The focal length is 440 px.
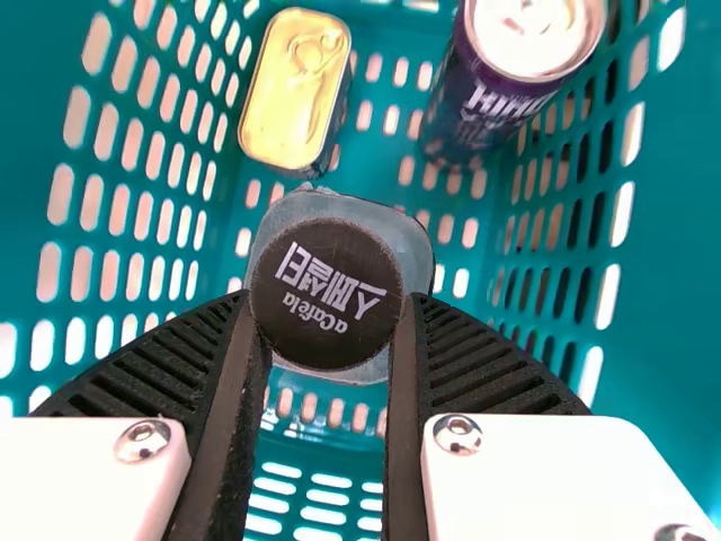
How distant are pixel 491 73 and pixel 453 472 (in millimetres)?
159

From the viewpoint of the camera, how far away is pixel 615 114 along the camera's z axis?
191 millimetres

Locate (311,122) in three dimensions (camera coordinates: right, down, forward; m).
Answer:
(-0.031, -0.089, 0.278)

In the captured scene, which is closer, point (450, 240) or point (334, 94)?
point (334, 94)

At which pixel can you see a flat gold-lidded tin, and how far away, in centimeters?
(295, 90), 27.9 centimeters

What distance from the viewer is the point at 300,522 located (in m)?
0.25

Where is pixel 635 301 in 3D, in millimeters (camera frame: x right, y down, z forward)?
(100, 14, 158)

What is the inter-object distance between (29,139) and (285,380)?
0.720 ft

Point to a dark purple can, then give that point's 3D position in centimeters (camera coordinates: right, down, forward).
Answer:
[484, 102], at (5.5, -7.1, 19.3)

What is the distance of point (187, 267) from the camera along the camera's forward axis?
11.32 inches

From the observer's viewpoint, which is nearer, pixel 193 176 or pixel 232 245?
pixel 193 176

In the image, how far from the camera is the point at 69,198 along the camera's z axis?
191 mm

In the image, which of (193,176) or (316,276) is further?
(193,176)

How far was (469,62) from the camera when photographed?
178 millimetres

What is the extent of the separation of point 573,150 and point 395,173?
13.2cm

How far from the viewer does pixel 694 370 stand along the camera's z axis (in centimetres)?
12.8

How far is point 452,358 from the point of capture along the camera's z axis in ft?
0.32

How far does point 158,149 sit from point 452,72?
0.532ft

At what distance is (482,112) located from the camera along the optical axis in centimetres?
20.3

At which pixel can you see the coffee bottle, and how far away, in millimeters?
[328, 295], 109 millimeters
